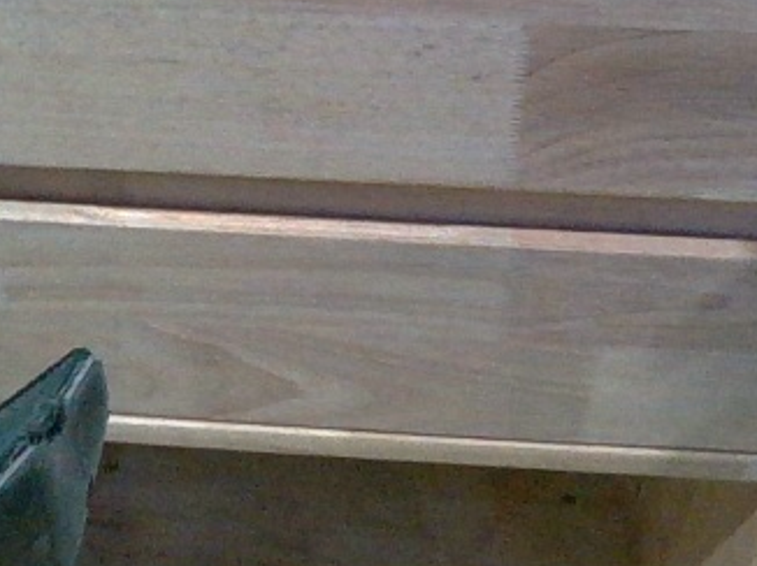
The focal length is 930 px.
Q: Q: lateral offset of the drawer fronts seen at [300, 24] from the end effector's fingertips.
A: left by 4.5 centimetres
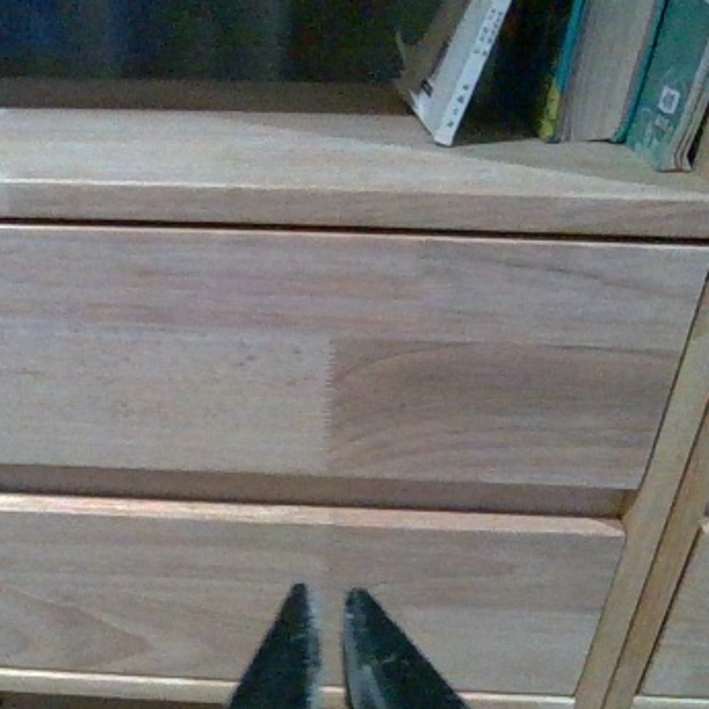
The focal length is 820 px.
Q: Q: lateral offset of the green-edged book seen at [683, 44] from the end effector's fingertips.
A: right by 19.5 centimetres
